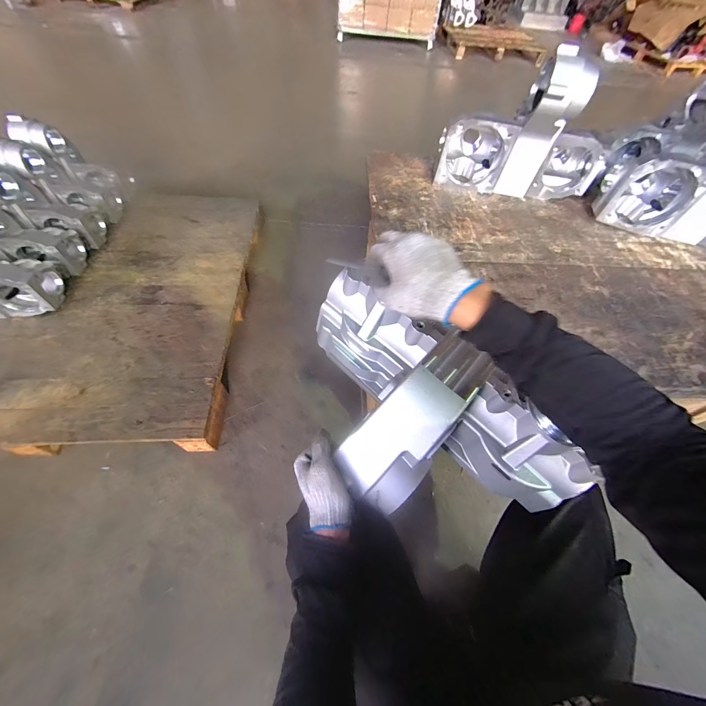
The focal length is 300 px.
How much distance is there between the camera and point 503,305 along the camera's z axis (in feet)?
1.071

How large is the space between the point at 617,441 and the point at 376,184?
0.948m

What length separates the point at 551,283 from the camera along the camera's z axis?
0.760 m

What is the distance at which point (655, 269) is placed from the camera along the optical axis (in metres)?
0.846

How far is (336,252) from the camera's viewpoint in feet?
5.222

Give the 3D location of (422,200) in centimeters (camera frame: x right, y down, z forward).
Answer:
(21.8, -47.6, 94.9)

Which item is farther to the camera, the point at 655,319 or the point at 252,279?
the point at 252,279

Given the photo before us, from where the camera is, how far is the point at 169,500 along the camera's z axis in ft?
2.855

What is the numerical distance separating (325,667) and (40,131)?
1886 millimetres

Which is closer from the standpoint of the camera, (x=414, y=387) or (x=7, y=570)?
(x=414, y=387)

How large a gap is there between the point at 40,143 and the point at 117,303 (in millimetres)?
723

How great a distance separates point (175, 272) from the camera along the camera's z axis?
1220 millimetres

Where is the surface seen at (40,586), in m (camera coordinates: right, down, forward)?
(-0.768, 0.573, 0.745)

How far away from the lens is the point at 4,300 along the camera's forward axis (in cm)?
98.7

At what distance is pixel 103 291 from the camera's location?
113.0 centimetres

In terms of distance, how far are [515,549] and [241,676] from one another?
2.255 feet

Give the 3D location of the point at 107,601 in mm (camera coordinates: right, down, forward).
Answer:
(-599, 608, 741)

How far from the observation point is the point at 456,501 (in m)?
0.929

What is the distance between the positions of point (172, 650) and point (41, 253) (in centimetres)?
137.3

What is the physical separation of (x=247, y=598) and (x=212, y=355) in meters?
0.692

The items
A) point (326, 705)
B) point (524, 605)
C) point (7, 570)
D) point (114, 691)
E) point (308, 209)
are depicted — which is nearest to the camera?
point (326, 705)

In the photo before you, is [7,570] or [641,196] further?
[641,196]

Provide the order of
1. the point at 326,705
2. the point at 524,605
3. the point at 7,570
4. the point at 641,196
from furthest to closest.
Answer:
the point at 641,196 → the point at 7,570 → the point at 524,605 → the point at 326,705
